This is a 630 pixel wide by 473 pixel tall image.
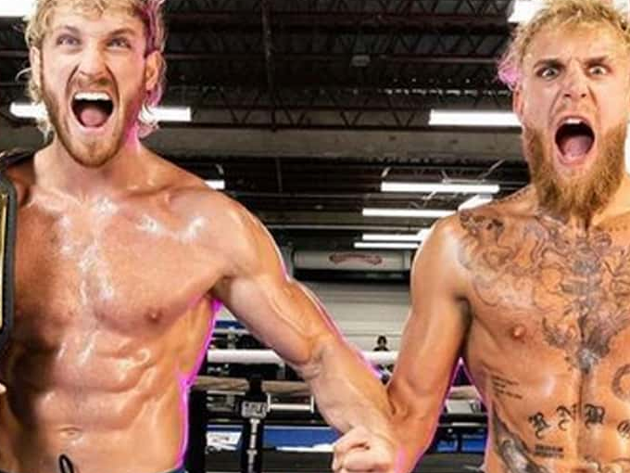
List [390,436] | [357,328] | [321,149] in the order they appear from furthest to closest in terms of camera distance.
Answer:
[357,328], [321,149], [390,436]

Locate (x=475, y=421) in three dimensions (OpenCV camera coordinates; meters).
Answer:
(0.73, 0.84, 4.50)

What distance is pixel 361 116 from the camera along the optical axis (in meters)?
13.8

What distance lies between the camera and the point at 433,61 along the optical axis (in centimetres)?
1110

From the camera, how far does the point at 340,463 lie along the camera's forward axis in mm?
1579

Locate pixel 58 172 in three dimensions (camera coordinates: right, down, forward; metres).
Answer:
(-0.48, -0.12, 1.87)

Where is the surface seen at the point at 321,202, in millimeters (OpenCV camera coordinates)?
(122, -675, 19814)

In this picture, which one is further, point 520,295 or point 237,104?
point 237,104

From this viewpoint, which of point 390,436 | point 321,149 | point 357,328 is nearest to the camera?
point 390,436

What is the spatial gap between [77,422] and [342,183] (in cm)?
1596

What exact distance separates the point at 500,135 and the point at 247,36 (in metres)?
3.56

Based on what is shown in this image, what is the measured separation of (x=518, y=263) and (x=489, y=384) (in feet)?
0.77

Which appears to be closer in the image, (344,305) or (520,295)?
(520,295)

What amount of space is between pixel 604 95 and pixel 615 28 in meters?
0.14

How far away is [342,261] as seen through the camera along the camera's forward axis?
23915 millimetres

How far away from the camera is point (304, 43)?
12.1 metres

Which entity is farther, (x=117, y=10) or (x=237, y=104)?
(x=237, y=104)

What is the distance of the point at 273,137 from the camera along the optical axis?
1326 cm

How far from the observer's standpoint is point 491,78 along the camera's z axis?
12552 millimetres

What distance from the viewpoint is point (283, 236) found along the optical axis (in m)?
23.9

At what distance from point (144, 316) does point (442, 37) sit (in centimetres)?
1057

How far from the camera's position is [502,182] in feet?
54.5

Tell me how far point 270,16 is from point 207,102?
3914 millimetres
